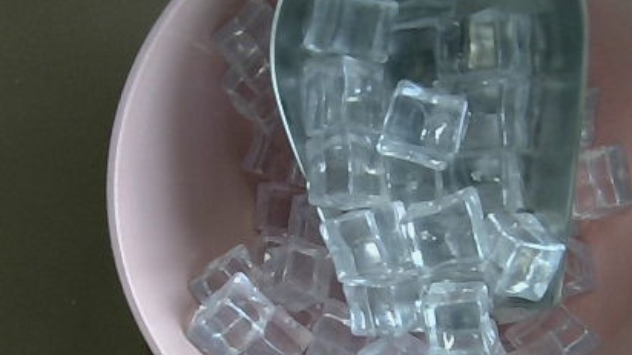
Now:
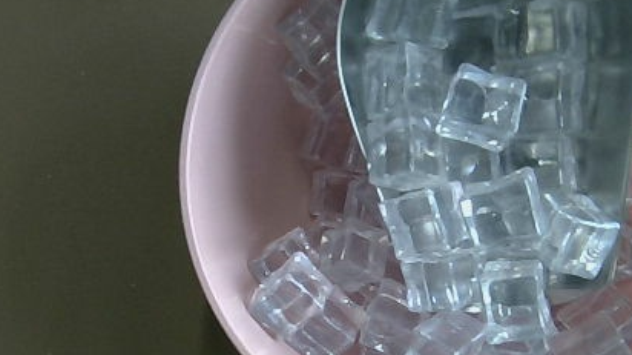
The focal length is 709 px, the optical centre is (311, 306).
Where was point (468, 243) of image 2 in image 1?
[411, 265]
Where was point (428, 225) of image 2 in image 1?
[369, 247]
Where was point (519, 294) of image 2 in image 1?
[463, 317]
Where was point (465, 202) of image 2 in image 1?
[406, 224]
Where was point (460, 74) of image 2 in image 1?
[400, 90]
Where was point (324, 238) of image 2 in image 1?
[267, 256]
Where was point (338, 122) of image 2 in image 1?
[279, 135]
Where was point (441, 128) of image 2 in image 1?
[380, 146]
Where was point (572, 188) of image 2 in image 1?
[518, 206]
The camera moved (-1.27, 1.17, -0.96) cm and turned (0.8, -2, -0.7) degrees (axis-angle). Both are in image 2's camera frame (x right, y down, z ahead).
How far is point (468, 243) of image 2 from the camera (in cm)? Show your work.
Same point in image 1: (411, 265)
Lens distortion: small
Without the rotation = (411, 265) rotated by (-0.8, 2, 0.7) degrees = (437, 276)
Shift in y = 276 - 243 = 33 px
Pixels from centre = 276 - 306 = -30 px
Depth = (focal length * move down - pixels from centre * move ahead) / shift = (709 * 1.17 - (-30) * (-0.96)) / 33 = (829.53 - 28.8) / 33 = 800.73 / 33 = 24.3 cm
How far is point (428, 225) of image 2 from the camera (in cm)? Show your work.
Same point in image 1: (369, 247)
Lens distortion: small
Without the rotation = (369, 247) rotated by (-0.8, 2, 0.7) degrees = (395, 258)
Shift in x = 395 - 428 = -33 px
Pixels from centre = 395 - 311 = 84 px
Depth = (focal length * move right - pixels from centre * move ahead) / shift = (709 * (-1.27) - 84 * (-0.96)) / (-33) = (-900.43 - (-80.64)) / (-33) = -819.79 / (-33) = 24.8 cm
